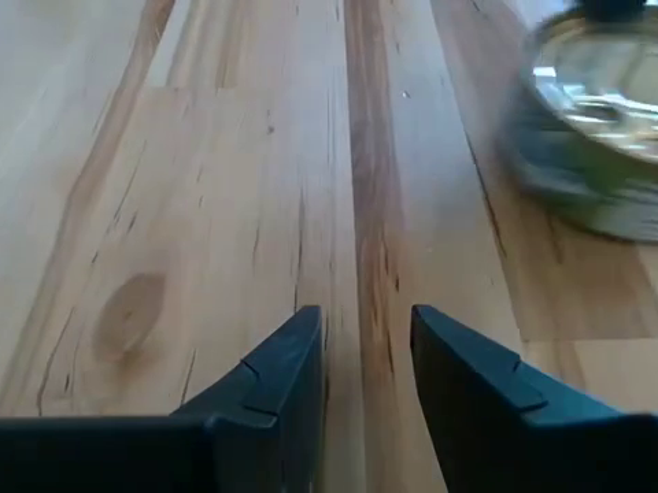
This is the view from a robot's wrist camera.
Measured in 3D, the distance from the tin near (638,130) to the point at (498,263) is 5.8 cm.
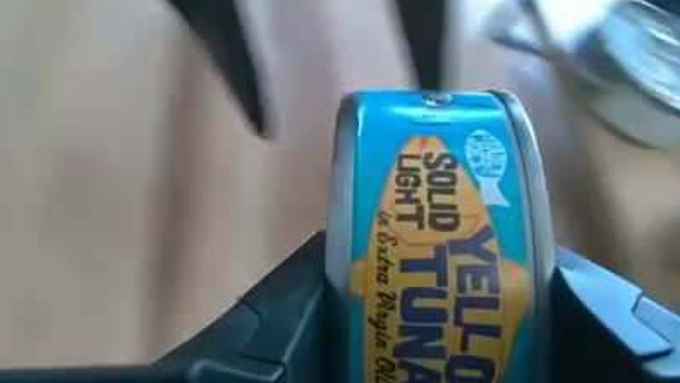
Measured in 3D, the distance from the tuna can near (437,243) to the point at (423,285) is 0.6 cm.
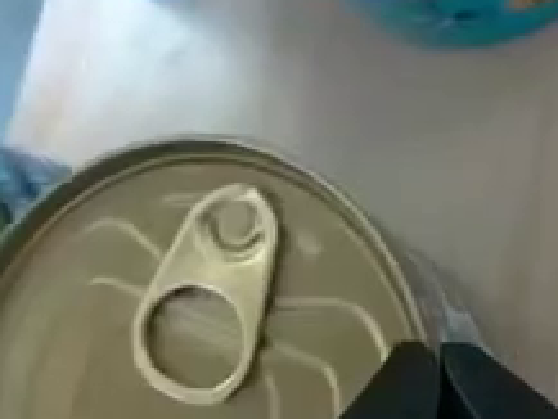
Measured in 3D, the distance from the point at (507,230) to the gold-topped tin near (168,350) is 7.4 cm.
